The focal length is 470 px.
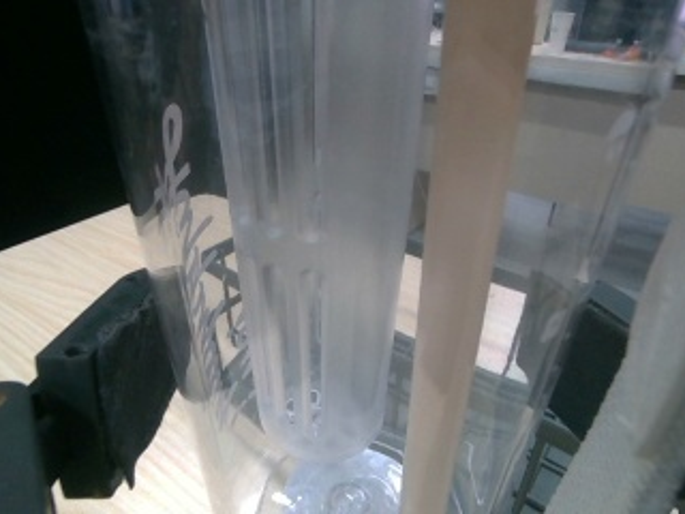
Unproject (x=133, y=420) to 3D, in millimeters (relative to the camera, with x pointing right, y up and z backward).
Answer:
(-34, -27, -73)

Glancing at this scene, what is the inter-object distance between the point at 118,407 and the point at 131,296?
0.019 metres

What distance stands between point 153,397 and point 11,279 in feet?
1.362

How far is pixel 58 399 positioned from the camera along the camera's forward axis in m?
0.064

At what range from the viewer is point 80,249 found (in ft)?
1.475

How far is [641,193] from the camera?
139.8 cm

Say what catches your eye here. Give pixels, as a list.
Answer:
- cup [309,236]

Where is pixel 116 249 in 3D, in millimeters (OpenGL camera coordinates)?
(-226, 7, -452)

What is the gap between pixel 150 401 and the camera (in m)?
0.078

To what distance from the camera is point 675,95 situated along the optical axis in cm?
125.6

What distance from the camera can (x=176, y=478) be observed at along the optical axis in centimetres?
24.2

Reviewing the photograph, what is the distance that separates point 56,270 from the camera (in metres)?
0.414

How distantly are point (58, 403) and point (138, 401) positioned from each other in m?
0.013

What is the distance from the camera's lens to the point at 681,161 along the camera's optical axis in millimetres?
1300

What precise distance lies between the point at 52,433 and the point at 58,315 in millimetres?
349
